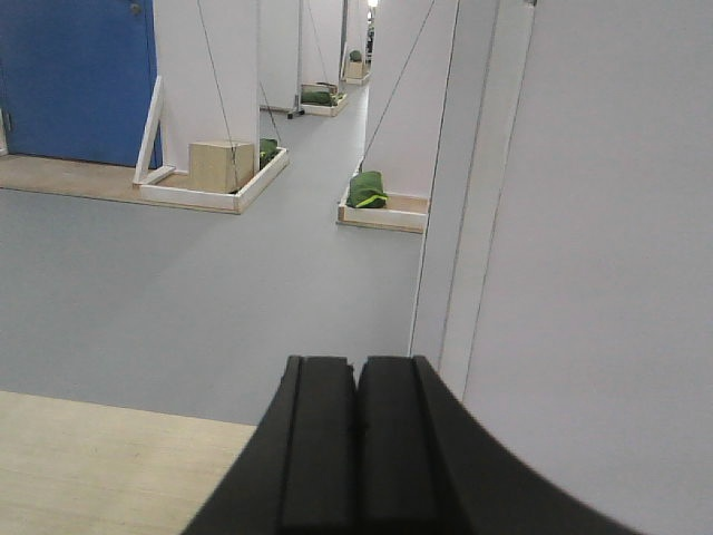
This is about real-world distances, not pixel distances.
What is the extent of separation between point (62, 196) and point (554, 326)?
2.913m

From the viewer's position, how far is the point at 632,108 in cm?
46.8

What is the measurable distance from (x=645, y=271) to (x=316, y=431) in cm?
51.5

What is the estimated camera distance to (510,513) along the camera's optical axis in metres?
0.067

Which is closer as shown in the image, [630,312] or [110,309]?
[630,312]

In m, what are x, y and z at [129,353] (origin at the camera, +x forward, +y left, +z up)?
(1.651, 0.670, -0.309)

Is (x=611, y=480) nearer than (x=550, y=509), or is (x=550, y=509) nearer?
(x=550, y=509)

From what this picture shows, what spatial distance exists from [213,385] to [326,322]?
1.574ft

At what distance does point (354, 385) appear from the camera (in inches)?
4.07

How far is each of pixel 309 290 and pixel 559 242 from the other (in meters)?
1.635

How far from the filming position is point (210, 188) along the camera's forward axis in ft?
9.298

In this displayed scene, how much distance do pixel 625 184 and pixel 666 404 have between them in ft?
0.800

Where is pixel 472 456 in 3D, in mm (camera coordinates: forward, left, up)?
(79, -17, -30)

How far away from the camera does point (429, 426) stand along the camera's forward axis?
8.9cm

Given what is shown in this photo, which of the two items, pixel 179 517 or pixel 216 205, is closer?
pixel 179 517

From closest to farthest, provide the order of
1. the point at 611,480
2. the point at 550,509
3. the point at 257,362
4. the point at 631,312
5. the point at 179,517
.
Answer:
the point at 550,509 < the point at 631,312 < the point at 611,480 < the point at 179,517 < the point at 257,362

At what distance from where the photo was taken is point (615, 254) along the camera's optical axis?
0.517 metres

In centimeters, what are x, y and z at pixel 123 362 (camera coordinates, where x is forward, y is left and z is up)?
(160.8, 67.2, -32.7)

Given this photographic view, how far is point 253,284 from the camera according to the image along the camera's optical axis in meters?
2.109

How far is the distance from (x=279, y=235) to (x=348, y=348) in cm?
95.7

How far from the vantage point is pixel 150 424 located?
1.376 meters

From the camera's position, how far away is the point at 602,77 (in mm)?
462

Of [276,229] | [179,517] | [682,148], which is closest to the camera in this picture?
[682,148]
